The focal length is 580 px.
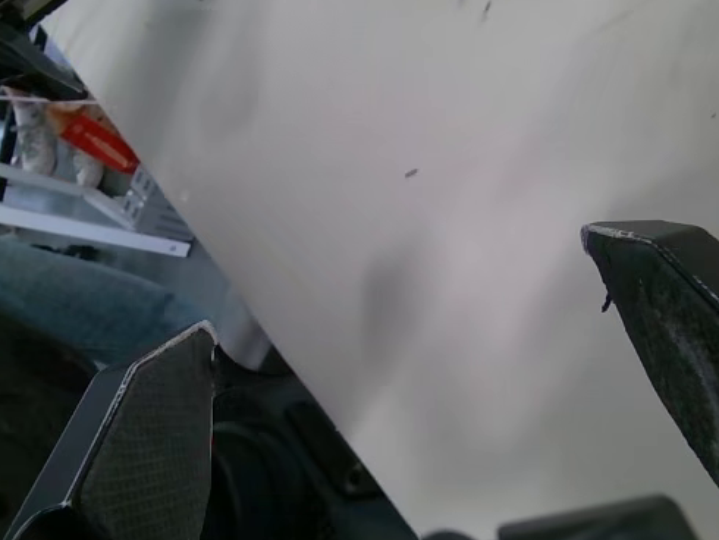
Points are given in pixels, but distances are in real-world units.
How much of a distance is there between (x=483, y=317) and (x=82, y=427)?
0.358 feet

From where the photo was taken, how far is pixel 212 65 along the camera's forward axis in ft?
0.923

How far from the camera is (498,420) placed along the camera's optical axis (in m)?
0.147

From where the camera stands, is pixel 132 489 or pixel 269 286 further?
pixel 269 286

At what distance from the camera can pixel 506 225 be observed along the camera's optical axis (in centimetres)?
15.6

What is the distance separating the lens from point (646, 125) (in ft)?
0.442

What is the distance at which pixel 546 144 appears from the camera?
0.497 ft

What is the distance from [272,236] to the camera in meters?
0.234

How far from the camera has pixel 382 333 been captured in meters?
0.185

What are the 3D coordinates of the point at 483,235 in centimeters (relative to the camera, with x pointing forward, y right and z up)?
(16.1, 3.5, 1.0)

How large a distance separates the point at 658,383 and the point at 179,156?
257mm

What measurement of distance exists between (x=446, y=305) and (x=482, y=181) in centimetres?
3.7

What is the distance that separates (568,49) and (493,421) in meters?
0.100

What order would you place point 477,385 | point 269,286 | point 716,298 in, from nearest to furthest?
point 716,298 → point 477,385 → point 269,286

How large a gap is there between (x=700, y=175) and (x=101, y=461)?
128 millimetres

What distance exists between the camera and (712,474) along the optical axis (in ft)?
0.245

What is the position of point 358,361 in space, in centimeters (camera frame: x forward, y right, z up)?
(19.1, 0.0, -3.0)

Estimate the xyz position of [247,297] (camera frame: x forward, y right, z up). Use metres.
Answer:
(0.239, -0.046, -0.011)

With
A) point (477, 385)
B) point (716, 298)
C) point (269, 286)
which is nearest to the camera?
point (716, 298)

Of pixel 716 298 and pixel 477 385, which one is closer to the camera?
pixel 716 298

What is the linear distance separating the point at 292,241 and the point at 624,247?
15.2 centimetres

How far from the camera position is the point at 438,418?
16.4 cm

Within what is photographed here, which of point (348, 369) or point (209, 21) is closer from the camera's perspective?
point (348, 369)
